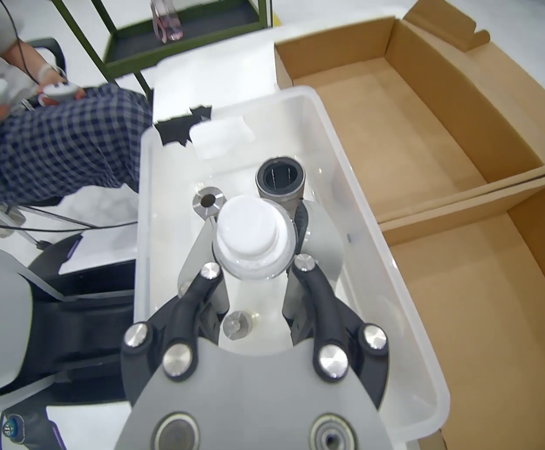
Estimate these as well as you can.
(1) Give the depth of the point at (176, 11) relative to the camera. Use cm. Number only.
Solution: 78.7
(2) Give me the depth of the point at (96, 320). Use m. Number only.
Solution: 0.505
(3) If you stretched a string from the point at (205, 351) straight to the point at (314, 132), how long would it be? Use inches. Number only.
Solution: 8.9
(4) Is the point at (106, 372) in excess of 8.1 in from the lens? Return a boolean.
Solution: True
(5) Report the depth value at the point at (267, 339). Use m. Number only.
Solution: 0.224
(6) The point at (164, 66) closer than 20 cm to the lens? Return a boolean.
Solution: False
